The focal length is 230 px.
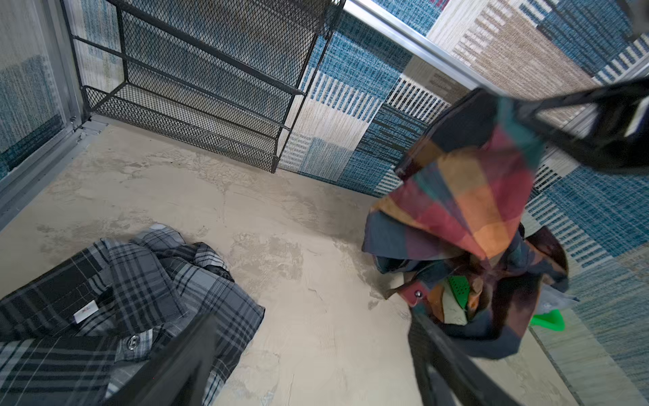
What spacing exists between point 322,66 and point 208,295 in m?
0.47

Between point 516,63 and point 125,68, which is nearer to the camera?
point 125,68

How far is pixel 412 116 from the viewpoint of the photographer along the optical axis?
1.989 feet

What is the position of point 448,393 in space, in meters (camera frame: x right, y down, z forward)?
(0.048, 0.064, 0.079)

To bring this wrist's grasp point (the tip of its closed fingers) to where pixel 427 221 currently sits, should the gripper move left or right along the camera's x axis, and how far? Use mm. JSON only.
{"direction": "right", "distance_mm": 131}

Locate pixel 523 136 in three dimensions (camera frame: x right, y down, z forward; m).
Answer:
(0.201, -0.053, 0.214)

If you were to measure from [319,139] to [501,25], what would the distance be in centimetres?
44.6

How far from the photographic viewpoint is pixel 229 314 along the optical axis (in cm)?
29.3

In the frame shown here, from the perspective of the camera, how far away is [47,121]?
437 mm

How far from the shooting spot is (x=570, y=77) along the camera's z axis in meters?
0.56

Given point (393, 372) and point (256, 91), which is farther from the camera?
point (256, 91)

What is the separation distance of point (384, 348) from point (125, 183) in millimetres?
543

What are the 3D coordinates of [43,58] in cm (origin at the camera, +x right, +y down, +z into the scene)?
(-46.8, -22.6, 39.5)

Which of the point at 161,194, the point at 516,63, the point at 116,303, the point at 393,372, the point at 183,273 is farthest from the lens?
the point at 516,63

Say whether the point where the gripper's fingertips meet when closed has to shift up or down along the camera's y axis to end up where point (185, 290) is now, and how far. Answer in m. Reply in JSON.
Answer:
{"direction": "down", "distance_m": 0.063}

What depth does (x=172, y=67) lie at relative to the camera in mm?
457

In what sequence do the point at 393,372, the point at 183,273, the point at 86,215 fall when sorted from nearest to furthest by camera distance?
1. the point at 183,273
2. the point at 86,215
3. the point at 393,372

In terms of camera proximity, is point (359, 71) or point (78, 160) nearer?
point (78, 160)

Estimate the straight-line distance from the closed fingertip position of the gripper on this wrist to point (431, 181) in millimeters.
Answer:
216

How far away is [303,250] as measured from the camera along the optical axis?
474 millimetres

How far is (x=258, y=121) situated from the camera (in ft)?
1.75

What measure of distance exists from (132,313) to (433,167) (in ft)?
1.21

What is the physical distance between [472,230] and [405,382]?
300 mm

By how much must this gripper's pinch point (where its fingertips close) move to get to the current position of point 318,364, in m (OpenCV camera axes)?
(0.012, 0.189, 0.250)

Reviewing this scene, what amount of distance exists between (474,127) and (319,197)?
16.10 inches

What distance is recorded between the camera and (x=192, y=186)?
18.38 inches

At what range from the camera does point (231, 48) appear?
0.46 metres
